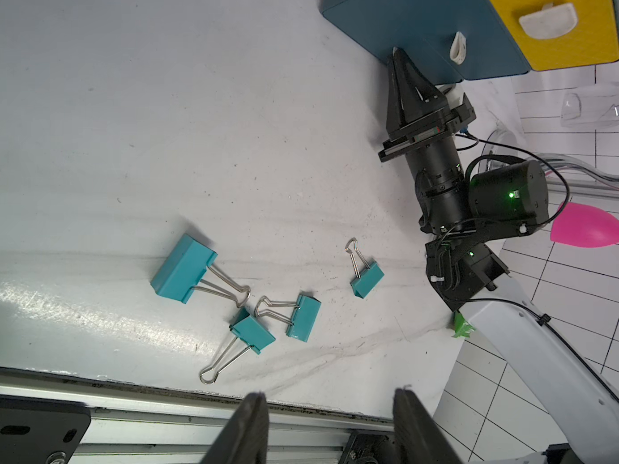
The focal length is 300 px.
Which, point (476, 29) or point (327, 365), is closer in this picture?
point (476, 29)

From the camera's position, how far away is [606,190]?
75.7 cm

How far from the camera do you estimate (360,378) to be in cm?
51.8

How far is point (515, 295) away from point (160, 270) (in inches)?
13.96

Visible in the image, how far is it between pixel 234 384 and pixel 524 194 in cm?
35.4

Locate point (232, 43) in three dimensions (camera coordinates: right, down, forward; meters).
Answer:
(-0.067, -0.156, 0.270)

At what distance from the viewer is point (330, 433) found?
49.5 cm

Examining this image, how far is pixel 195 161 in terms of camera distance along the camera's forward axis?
272 mm

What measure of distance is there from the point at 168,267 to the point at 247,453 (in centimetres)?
22.0

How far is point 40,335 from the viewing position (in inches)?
9.18

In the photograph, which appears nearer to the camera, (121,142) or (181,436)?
(121,142)

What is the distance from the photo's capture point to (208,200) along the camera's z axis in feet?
0.945

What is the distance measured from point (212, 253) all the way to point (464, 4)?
0.291m

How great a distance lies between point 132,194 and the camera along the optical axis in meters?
0.249

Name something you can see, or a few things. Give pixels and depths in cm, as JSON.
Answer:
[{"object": "table", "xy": [64, 125], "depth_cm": 21.5}]

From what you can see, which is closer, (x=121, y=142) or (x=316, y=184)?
(x=121, y=142)

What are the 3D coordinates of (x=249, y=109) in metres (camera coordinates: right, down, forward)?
(-0.056, -0.110, 0.293)

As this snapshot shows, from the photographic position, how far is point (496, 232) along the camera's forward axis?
290 mm
